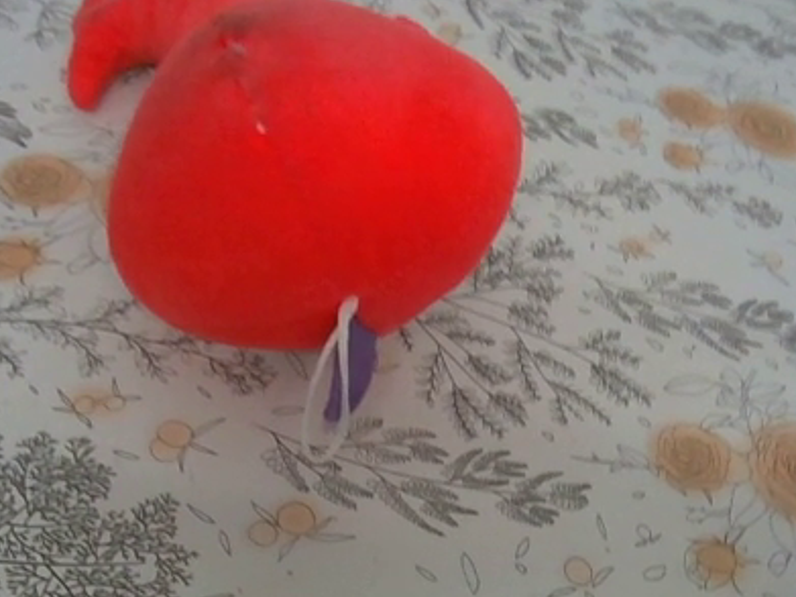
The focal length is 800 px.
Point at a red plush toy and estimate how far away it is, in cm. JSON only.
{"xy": [318, 168], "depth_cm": 20.0}
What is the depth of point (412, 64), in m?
0.216
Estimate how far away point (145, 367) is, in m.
0.266
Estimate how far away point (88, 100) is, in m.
0.318
